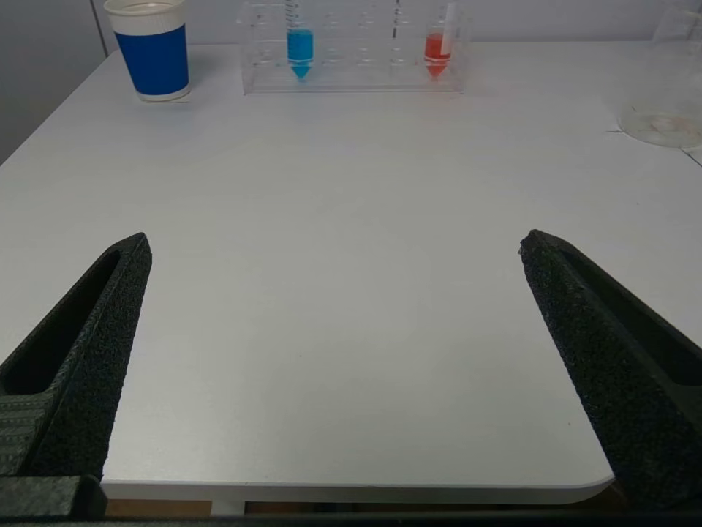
Tell me the distance between the camera and the point at (185,370). Report lengths in mm. Roughly is fine.
=> 241 mm.
the point at (583,356) vs the point at (696,230), which is further away
=> The point at (696,230).
Report the point-to-point distance between the point at (583,356) and the point at (681,441). Report lengths in mm. Roughly is fine.
=> 27 mm.
Estimate how far the point at (255,67) lies from the point at (696,230) in the physical scene. Report lengths in mm. Roughly is fine.
=> 431 mm.
Quick one: the point at (681,441) or the point at (550,100), which is farther out from the camera?
=> The point at (550,100).
Determine whether the point at (102,126) or the point at (255,67) is closer to the camera.
=> The point at (102,126).
